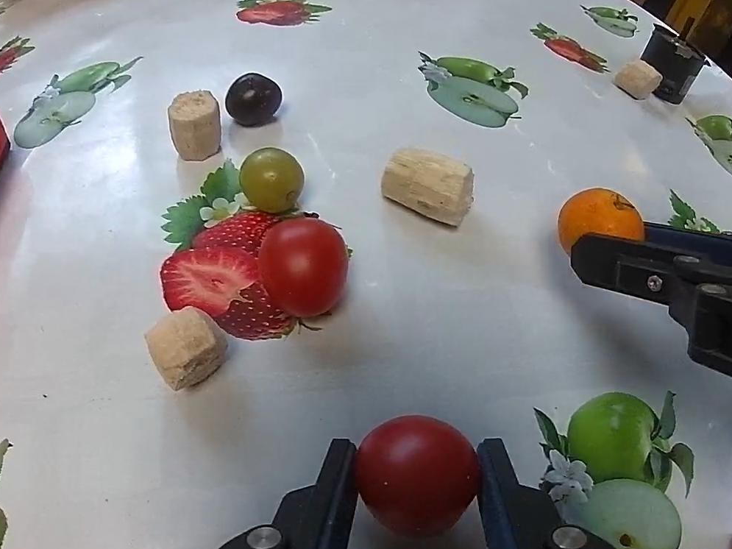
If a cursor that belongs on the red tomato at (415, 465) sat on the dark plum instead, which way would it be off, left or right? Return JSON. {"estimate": "left"}
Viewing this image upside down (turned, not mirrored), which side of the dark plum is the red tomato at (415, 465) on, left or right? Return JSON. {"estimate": "left"}
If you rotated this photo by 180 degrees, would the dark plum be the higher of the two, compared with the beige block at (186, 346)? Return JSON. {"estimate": "no"}
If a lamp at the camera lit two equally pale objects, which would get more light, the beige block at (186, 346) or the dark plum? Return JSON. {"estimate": "the beige block"}
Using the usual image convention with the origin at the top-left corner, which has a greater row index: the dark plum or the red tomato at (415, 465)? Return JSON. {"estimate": "the red tomato"}
